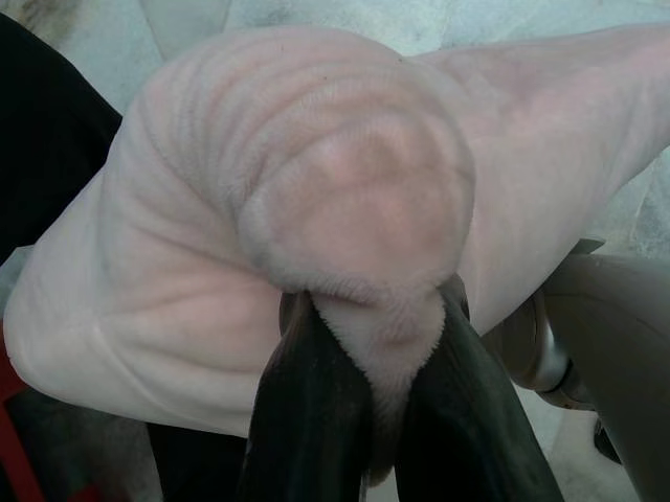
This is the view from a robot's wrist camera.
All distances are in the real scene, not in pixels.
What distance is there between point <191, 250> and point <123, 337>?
40 millimeters.
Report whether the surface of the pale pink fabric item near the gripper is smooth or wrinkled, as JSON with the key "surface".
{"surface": "wrinkled"}
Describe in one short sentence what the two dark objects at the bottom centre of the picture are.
They are the two black fingers of a gripper.
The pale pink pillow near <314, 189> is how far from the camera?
61 millimeters.
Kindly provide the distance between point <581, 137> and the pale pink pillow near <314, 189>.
154 millimeters.
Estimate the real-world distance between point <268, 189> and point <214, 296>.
67 millimeters.
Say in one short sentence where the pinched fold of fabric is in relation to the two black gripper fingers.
The pinched fold of fabric is between the two black gripper fingers.
